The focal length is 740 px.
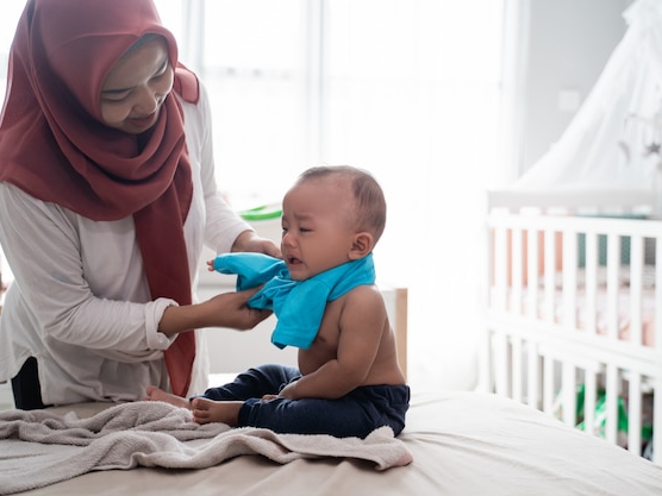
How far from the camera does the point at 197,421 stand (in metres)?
1.19

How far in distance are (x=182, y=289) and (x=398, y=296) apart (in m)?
0.95

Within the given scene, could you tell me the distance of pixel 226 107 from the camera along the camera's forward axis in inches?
129

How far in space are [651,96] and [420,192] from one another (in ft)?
3.57

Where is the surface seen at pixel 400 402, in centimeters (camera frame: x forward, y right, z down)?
(121, 11, 26)

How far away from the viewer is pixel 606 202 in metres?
3.26

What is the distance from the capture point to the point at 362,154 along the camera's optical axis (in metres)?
3.43

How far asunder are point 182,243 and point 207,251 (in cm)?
110

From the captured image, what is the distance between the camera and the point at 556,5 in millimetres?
3779

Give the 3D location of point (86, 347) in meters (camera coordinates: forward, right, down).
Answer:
(1.40, -0.46, 0.19)

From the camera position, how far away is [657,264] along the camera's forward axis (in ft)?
7.38

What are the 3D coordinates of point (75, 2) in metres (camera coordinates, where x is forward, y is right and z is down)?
(1.26, -0.43, -0.42)

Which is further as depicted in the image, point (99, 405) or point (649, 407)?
point (649, 407)

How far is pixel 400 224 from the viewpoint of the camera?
3.52 meters

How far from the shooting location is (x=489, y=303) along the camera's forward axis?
9.94 feet

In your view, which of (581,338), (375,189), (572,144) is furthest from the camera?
(572,144)

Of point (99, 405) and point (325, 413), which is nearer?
point (325, 413)

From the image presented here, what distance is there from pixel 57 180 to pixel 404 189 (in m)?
2.38

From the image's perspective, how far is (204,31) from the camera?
3.19 m

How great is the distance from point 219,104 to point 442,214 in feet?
3.87

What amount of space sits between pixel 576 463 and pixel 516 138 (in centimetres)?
276

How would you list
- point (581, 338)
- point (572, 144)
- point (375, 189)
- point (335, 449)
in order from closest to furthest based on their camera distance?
point (335, 449)
point (375, 189)
point (581, 338)
point (572, 144)
